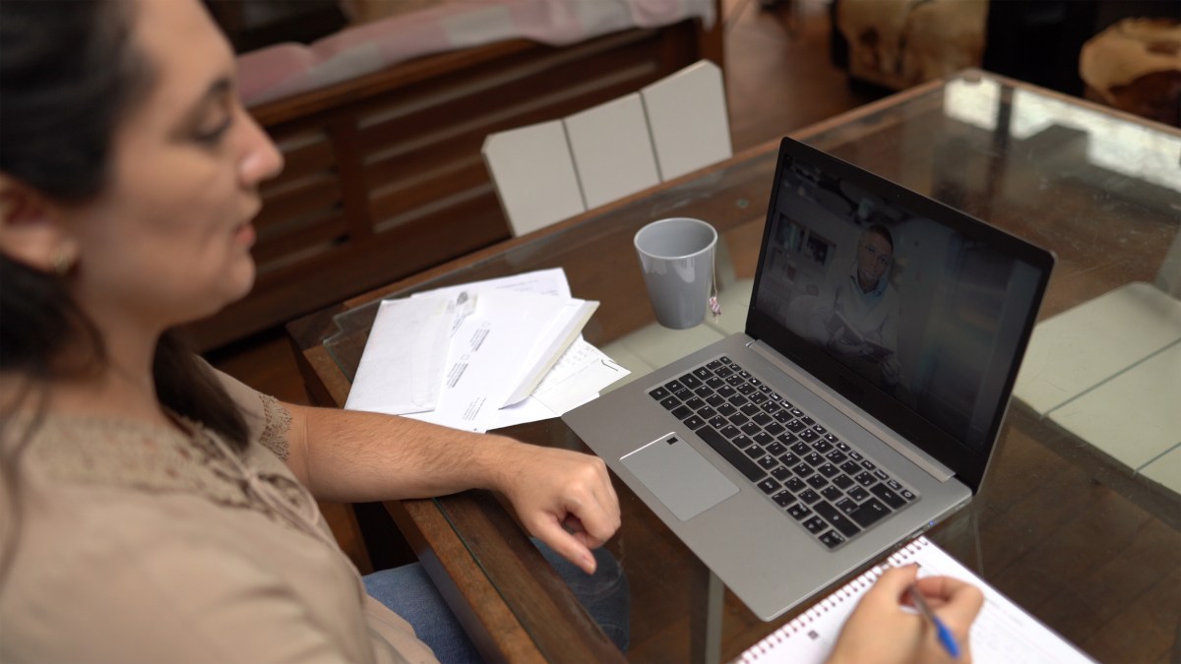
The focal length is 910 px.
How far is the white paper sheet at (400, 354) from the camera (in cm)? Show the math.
Edge pixels: (400, 298), (400, 414)
Physical size ≈ 14.8 cm
Apparent size = 414 - 298 = 116 px
Distance = focal length · physical size / apparent size = 910 · 14.8 / 116 = 116.1 cm
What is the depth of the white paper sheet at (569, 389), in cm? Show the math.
Edge pixels: (492, 429), (589, 342)
Physical size ≈ 15.4 cm
Apparent size = √((589 - 492)² + (429 - 342)²) = 130 px
Distance = focal length · physical size / apparent size = 910 · 15.4 / 130 = 107.8 cm
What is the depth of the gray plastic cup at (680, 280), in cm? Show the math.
Edge pixels: (675, 217), (675, 330)
Physical size ≈ 14.5 cm
Apparent size = 330 - 217 = 113 px
Distance = focal length · physical size / apparent size = 910 · 14.5 / 113 = 116.8 cm
